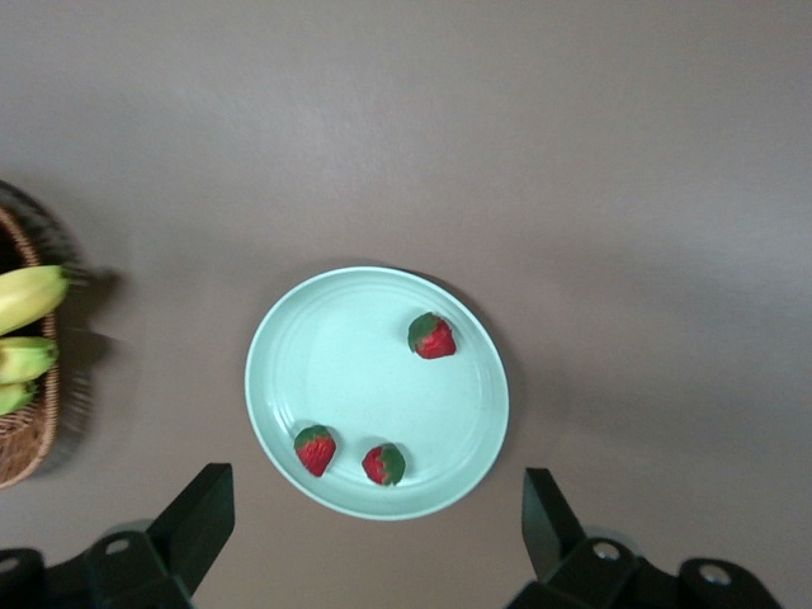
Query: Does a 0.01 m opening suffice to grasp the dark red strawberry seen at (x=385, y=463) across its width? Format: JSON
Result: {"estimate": false}
